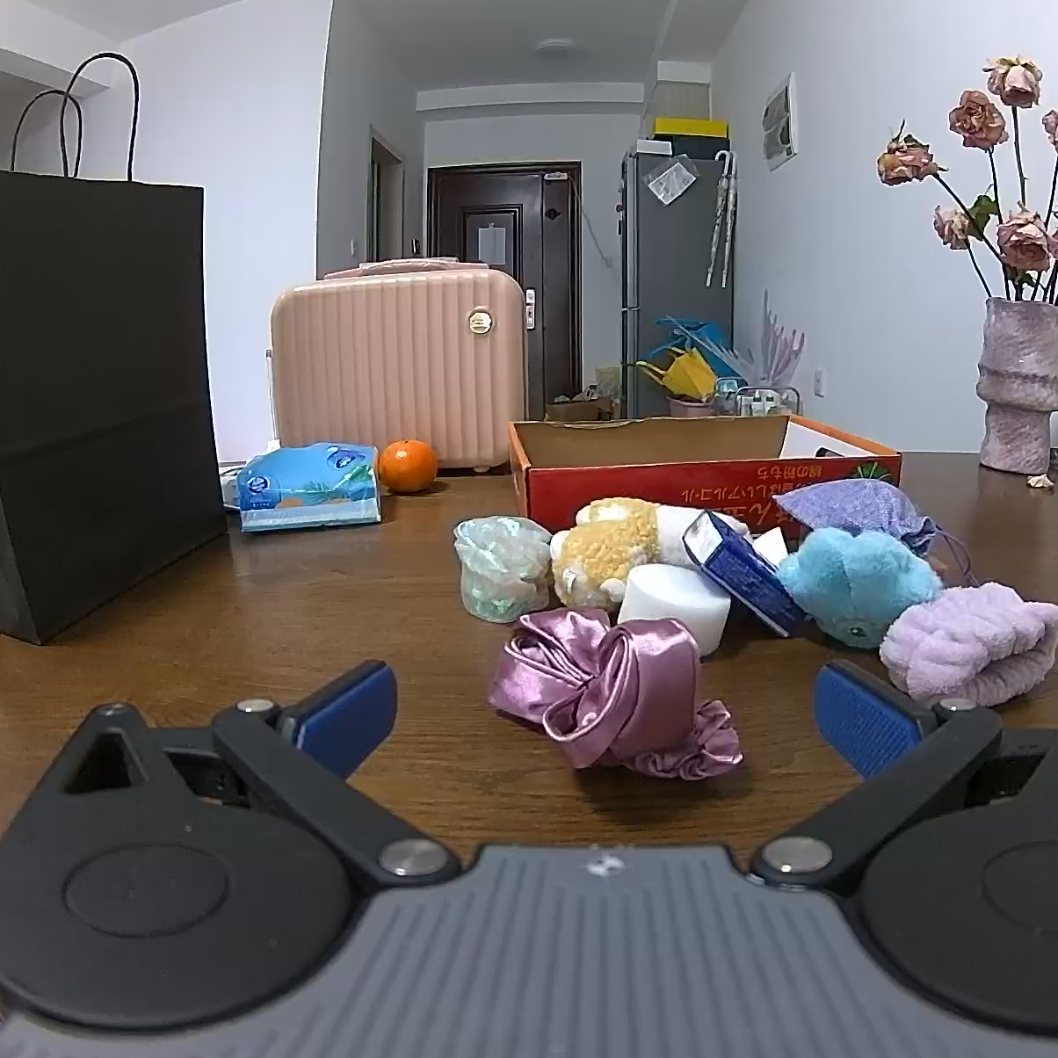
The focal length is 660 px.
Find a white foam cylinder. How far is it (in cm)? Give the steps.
Location: (658, 590)
Edge pixels: (627, 584), (724, 624)
Apparent span = sqrt((724 - 627)**2 + (624 - 584)**2) = 105 px
Real span ~ 5.8 cm
Distance = focal length * real span / apparent span = 660 * 5.8 / 105 = 36.5 cm
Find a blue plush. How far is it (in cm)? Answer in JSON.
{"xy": [854, 585], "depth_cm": 32.7}
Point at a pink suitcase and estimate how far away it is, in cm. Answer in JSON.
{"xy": [390, 351], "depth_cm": 70.3}
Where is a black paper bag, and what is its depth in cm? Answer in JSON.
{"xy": [68, 402], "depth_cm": 34.4}
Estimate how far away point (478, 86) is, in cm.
402.9
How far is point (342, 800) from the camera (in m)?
0.069
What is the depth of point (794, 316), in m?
2.338
